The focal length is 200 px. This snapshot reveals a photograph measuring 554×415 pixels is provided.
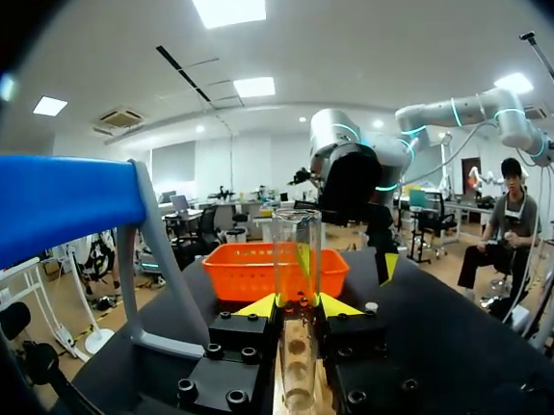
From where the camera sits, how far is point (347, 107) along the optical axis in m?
3.392

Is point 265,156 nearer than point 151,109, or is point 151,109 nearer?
point 151,109

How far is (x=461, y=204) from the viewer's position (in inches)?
89.43

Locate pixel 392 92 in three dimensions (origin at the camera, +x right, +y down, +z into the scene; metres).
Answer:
(1.871, -1.975, 2.637)

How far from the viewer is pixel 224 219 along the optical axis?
3.991 m

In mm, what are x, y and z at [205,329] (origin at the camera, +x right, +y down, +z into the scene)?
(-96, 155, 218)

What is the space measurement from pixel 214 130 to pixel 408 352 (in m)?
5.076

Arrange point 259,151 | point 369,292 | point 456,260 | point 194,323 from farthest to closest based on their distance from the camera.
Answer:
point 259,151
point 456,260
point 369,292
point 194,323

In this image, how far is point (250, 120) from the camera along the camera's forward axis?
409.9 centimetres

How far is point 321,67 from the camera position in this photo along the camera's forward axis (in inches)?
87.95

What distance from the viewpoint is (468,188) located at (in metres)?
4.105

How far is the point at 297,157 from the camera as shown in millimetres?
5001

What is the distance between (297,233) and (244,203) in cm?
399.6

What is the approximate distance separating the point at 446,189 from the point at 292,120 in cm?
392.6

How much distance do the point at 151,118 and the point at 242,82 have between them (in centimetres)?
216.0

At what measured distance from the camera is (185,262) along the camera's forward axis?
7.571 ft

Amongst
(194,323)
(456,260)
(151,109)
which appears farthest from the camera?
(151,109)

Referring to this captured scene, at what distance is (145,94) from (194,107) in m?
1.068

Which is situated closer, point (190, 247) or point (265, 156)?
point (190, 247)

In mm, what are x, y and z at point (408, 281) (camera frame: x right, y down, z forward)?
(317, 178, 397)

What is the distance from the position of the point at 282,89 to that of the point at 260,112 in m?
0.833

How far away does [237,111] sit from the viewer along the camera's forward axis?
138.11 inches

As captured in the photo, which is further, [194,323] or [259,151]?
[259,151]
